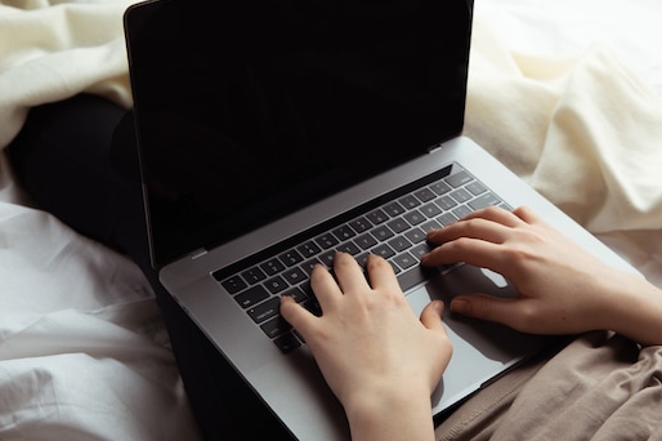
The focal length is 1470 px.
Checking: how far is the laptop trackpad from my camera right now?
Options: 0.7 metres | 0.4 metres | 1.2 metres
1.2 metres
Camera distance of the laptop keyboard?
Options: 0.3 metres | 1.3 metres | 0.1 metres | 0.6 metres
1.3 metres
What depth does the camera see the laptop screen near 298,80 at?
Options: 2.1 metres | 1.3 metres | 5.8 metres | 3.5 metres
1.3 metres
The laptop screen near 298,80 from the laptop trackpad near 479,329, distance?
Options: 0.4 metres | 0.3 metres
0.3 metres
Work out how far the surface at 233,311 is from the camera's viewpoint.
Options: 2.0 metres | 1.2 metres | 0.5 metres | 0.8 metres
1.2 metres
